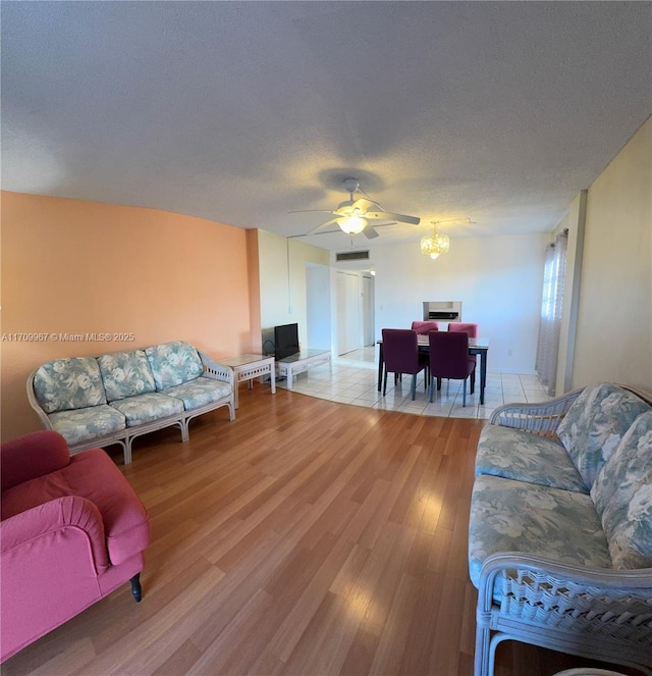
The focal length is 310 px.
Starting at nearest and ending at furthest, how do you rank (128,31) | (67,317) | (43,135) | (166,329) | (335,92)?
(128,31), (335,92), (43,135), (67,317), (166,329)

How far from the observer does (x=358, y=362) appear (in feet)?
21.7

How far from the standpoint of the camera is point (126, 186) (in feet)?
9.22

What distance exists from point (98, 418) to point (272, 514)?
168cm

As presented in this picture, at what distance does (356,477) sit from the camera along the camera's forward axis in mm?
2430

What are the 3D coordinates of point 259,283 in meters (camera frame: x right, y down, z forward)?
(-1.07, -0.87, 4.92)

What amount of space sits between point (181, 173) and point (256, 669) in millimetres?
3138

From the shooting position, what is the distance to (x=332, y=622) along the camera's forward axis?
1.34 m

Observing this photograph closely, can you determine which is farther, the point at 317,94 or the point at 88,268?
the point at 88,268

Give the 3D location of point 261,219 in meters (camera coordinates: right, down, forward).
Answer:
(-0.89, -1.62, 4.20)

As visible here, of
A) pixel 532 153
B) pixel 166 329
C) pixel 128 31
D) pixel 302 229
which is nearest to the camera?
pixel 128 31

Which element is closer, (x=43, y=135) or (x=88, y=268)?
(x=43, y=135)

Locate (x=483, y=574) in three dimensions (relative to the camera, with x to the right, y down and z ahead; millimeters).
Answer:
(523, 786, 1019)

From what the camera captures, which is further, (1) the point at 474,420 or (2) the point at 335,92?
(1) the point at 474,420

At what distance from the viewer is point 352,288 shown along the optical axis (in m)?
7.81

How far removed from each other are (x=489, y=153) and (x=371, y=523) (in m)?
2.70

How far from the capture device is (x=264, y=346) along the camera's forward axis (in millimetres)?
5078

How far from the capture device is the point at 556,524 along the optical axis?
126cm

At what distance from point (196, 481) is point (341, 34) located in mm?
2822

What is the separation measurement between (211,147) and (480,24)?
167cm

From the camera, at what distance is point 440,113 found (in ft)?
5.74

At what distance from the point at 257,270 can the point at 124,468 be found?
321cm

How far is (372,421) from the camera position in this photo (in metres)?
3.51
